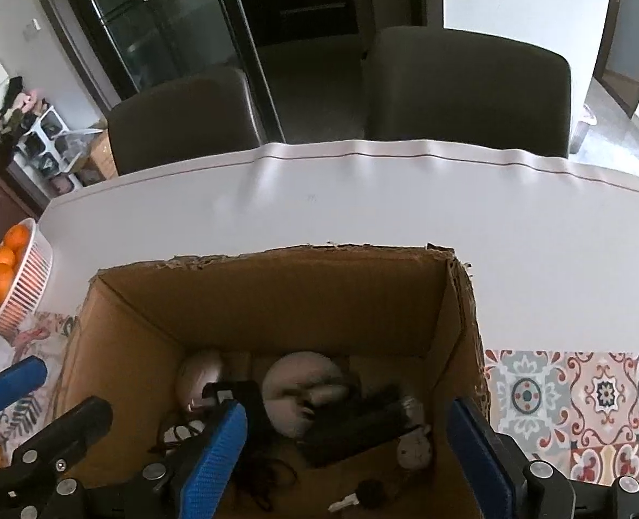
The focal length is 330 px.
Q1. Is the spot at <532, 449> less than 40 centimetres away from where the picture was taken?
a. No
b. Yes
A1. b. Yes

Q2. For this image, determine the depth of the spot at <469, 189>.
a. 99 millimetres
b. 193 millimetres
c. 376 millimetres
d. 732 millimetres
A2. c. 376 millimetres

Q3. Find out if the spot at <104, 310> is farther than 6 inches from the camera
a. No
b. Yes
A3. b. Yes

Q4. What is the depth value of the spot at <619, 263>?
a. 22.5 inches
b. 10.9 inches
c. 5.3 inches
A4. b. 10.9 inches

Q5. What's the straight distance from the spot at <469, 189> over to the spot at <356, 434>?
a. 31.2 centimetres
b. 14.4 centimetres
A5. a. 31.2 centimetres

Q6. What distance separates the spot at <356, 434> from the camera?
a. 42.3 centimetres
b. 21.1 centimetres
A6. b. 21.1 centimetres

